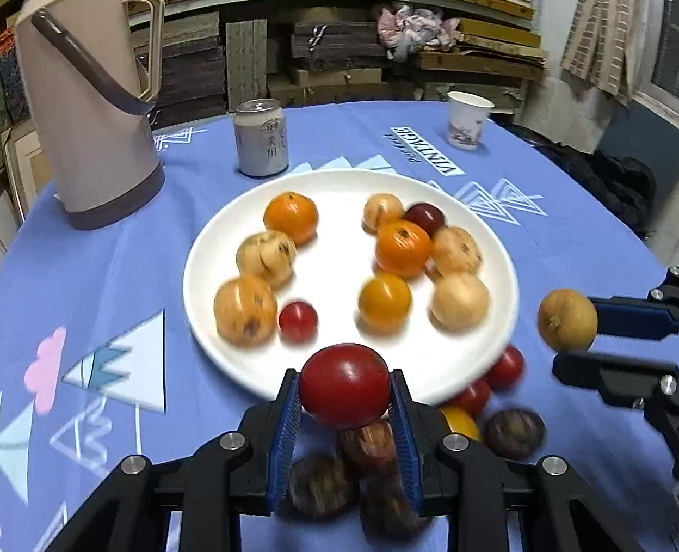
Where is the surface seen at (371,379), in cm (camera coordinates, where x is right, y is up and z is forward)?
(1.0, -3.4, 10.6)

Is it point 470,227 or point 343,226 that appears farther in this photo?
point 343,226

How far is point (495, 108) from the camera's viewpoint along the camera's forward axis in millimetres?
1366

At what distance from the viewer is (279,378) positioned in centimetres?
19.8

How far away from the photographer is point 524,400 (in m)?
0.201

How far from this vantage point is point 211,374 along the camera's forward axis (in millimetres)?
215

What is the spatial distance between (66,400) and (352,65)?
1.419m

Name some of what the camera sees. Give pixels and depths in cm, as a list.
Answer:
- blue cloth (88, 272): 28.7 cm
- red tomato (345, 385): 10.3 cm
- brown round fruit (568, 319): 10.5 cm
- white plate (213, 316): 22.2 cm

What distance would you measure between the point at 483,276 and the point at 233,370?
0.207 metres

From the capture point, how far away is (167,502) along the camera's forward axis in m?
0.058

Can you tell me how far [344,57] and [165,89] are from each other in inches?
28.59

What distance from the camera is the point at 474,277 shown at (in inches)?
9.08

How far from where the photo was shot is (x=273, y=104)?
0.368 m

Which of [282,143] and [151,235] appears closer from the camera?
[151,235]

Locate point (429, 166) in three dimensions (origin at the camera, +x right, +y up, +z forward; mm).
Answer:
(124, 152, 436)

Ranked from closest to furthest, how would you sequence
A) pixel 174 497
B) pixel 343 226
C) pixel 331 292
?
pixel 174 497 < pixel 331 292 < pixel 343 226

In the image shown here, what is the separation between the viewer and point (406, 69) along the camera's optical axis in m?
1.241

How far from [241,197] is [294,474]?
0.242 m
